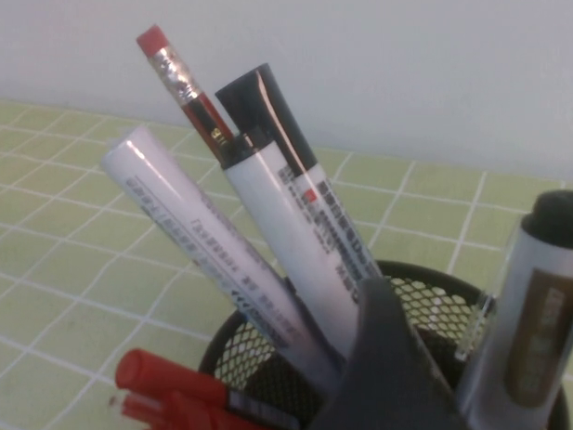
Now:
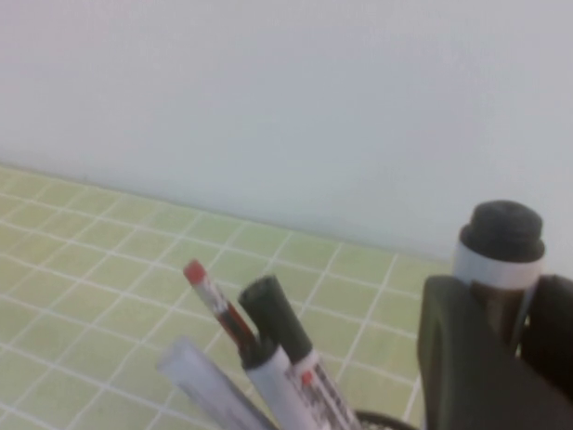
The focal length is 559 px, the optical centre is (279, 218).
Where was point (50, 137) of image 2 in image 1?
[25, 56]
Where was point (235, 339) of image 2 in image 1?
[208, 139]
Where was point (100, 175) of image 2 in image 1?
[81, 98]
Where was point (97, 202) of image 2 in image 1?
[78, 125]
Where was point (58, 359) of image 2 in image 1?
[26, 274]
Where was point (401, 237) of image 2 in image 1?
[416, 142]
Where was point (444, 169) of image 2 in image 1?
[467, 50]
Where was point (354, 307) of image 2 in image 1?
[364, 214]
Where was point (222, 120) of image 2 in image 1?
[210, 14]
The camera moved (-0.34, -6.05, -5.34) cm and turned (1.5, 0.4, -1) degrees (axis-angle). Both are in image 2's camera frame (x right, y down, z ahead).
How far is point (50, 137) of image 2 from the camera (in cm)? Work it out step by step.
In image 1: (25, 56)
Lens distortion: small
Corrected for the turn = (25, 56) rotated by (-1.5, -0.4, 1) degrees = (25, 67)
Disparity in y = 67 - 137 = -70 px
Pixels from centre = 67 - 218 = -151 px
Depth = (focal length * move down - pixels from centre * move ahead) / disparity = (559 * (-6.05) - (-151) * (-5.34)) / (-70) = (-3381.95 - 806.34) / (-70) = -4188.29 / (-70) = 59.8 cm
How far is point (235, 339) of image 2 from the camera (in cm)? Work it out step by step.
In image 1: (208, 139)
Lens distortion: small
Corrected for the turn = (208, 139) rotated by (-1.5, -0.4, 1) degrees = (206, 153)
Disparity in y = 153 - 339 = -186 px
Pixels from centre = 153 - 218 = -65 px
Depth = (focal length * move down - pixels from centre * move ahead) / disparity = (559 * (-6.05) - (-65) * (-5.34)) / (-186) = (-3381.95 - 347.1) / (-186) = -3729.05 / (-186) = 20.0 cm
